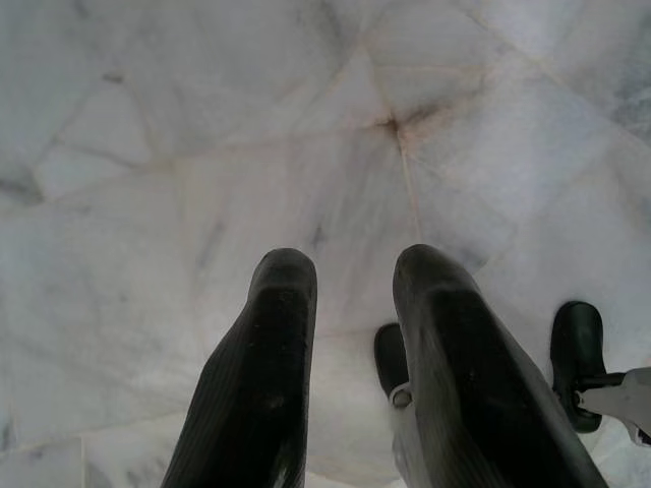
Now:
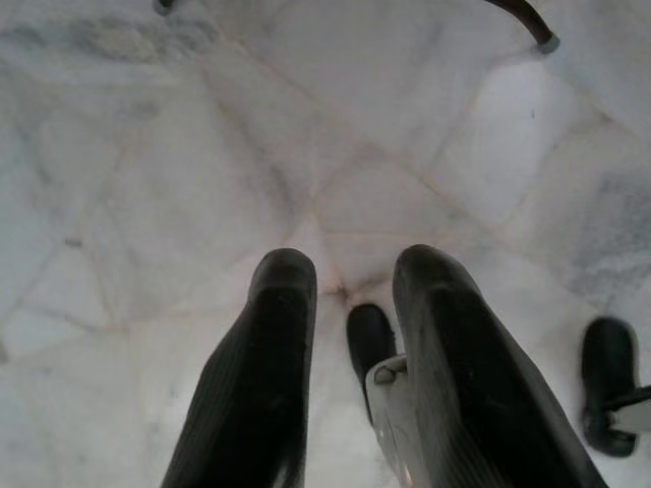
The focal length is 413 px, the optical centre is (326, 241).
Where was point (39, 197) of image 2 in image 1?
[75, 33]
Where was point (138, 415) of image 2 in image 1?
[183, 252]
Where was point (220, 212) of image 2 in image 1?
[269, 46]
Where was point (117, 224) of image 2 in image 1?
[160, 59]
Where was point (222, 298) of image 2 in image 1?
[271, 131]
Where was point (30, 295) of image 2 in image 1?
[66, 133]
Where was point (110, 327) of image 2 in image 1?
[153, 164]
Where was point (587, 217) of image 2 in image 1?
[631, 50]
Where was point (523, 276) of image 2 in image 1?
[569, 107]
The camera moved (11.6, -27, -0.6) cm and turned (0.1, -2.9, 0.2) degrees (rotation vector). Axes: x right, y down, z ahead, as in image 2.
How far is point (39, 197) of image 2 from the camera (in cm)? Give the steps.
Same point in image 1: (75, 33)
Lens distortion: small
Corrected for the turn = (75, 33) rotated by (-0.1, 2.9, -0.2) degrees = (102, 41)
Disparity in y = 41 - 197 = -156 px
Pixels from centre = 41 - 241 = -200 px
Depth = (focal length × move down - pixels from centre × move ahead) / disparity = (413 × (-27) - (-200) × (-0.6)) / (-156) = (-11151 - 120) / (-156) = -11271 / (-156) = 72.2 cm
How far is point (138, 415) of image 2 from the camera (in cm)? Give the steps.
Same point in image 1: (183, 252)
Lens distortion: small
Corrected for the turn = (183, 252) rotated by (-0.1, 2.9, -0.2) degrees = (206, 253)
Disparity in y = 253 - 415 = -162 px
Pixels from centre = 253 - 241 = 12 px
Depth = (focal length × move down - pixels from centre × move ahead) / disparity = (413 × (-27) - 12 × (-0.6)) / (-162) = (-11151 - (-7.2)) / (-162) = -11143.8 / (-162) = 68.8 cm
